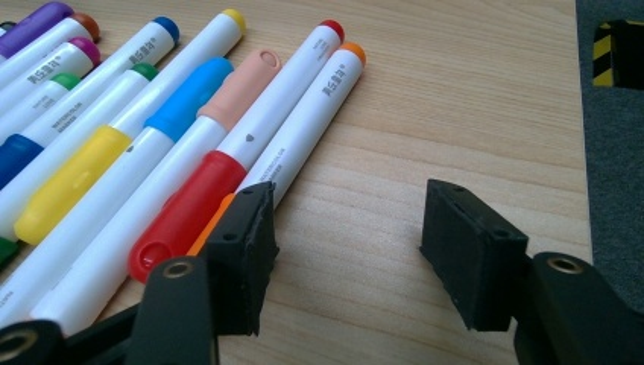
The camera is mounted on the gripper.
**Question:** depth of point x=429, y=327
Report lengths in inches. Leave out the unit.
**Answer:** 3.8

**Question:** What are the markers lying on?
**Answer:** The markers are lying on a light wood-grain table.

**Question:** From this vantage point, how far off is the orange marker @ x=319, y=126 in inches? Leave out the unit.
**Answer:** 5.1

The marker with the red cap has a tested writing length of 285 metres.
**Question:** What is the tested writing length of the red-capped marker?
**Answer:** Its tested writing length is 285 metres.

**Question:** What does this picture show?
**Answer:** It shows a black two-fingered gripper over a wooden table beside a row of colourful markers.

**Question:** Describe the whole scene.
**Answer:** A row of white-bodied markers with caps and ends in many colours lies on a light wood-grain table, mostly on the left. Two black gripper fingers reach in from the bottom, with bare table between them. A dark floor shows at the right edge, with a black and yellow striped patch near the top.

